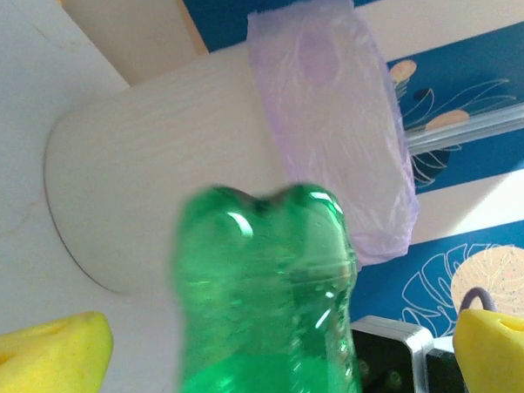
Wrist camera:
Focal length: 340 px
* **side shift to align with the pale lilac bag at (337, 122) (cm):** 4.1 right
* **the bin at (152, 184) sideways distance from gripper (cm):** 10.3 left
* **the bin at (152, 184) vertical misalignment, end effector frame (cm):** 3.7 down
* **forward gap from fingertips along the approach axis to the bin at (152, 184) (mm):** 187
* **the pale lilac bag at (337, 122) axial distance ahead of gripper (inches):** 6.8
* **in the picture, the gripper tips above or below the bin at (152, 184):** below
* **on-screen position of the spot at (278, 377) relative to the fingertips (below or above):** below
